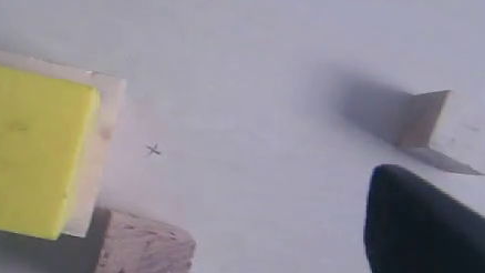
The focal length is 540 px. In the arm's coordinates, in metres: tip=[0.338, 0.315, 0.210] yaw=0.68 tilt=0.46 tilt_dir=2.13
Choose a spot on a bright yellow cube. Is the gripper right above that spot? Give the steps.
Bright yellow cube: pixel (4, 125)
Spot straight below the gripper: (140, 147)
Error right in the image ~ -0.056 m
Error up in the image ~ 0.016 m
Image right, in the arm's axes = (cos(yaw), sin(yaw)) = (cos(0.68), sin(0.68)) = (0.778, 0.629)
Image up, in the arm's axes = (-sin(yaw), cos(yaw)) = (-0.629, 0.778)
Move = error right * image right + error up * image up = -0.056 * (0.778, 0.629) + 0.016 * (-0.629, 0.778) = (-0.054, -0.023) m
New position = tip + move = (0.338, 0.315) + (-0.054, -0.023) = (0.284, 0.292) m
Length of the move = sqrt((-0.054)**2 + (-0.023)**2) = 0.059 m
Lined up (within 0.02 m)? 0.059 >= 0.02, so no
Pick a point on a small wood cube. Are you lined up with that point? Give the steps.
Small wood cube: pixel (454, 133)
Spot straight below the gripper: (140, 147)
Error right in the image ~ 0.186 m
Error up in the image ~ 0.013 m
Image right, in the arm's axes = (cos(yaw), sin(yaw)) = (cos(0.68), sin(0.68)) = (0.778, 0.629)
Image up, in the arm's axes = (-sin(yaw), cos(yaw)) = (-0.629, 0.778)
Move = error right * image right + error up * image up = 0.186 * (0.778, 0.629) + 0.013 * (-0.629, 0.778) = (0.137, 0.127) m
New position = tip + move = (0.338, 0.315) + (0.137, 0.127) = (0.475, 0.442) m
Length of the move = sqrt(0.137**2 + 0.127**2) = 0.187 m
Lined up (within 0.02 m)? 0.187 >= 0.02, so no
